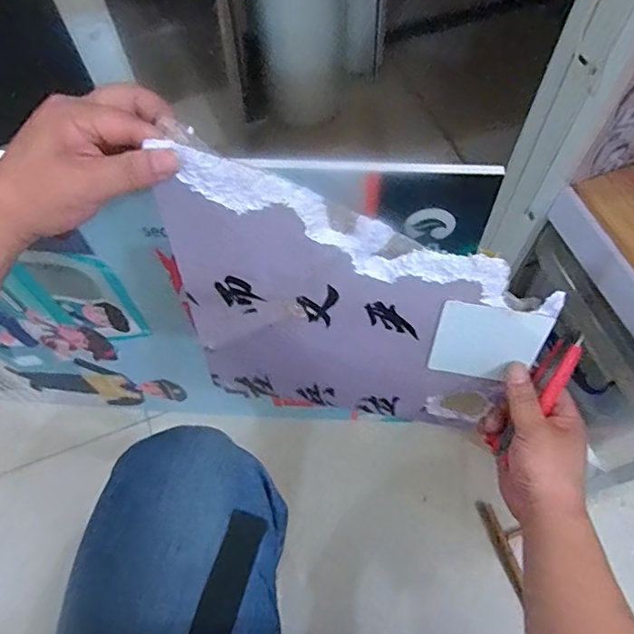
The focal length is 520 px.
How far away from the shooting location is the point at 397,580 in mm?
799

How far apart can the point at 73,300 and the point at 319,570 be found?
0.532 m

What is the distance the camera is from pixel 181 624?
0.428m

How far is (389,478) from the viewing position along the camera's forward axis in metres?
0.853

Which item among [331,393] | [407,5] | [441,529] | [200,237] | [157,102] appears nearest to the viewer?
[157,102]

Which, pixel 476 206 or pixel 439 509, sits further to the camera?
pixel 439 509

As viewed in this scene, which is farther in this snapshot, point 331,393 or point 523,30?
point 523,30

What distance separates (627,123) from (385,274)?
0.391 meters

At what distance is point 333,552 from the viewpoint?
82.0cm

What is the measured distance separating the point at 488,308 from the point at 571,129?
26.1 centimetres

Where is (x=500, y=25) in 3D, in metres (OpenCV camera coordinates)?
(0.456, -0.725, 1.265)

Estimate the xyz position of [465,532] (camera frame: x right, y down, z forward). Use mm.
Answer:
(237, 341, 824)

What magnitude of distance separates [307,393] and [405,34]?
1.085m

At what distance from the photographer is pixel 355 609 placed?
787mm

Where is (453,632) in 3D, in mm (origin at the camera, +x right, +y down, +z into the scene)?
(198, 458, 759)

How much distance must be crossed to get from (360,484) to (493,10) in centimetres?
116.4

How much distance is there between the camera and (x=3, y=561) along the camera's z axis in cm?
84.5

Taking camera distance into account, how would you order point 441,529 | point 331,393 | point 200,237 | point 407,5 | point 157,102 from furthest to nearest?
point 407,5
point 441,529
point 331,393
point 200,237
point 157,102

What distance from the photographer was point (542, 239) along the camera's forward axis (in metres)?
0.724

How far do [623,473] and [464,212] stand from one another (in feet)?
1.503

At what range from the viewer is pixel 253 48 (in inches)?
41.26

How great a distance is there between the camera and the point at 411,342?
0.474 metres

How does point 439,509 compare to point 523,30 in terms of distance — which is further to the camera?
point 523,30
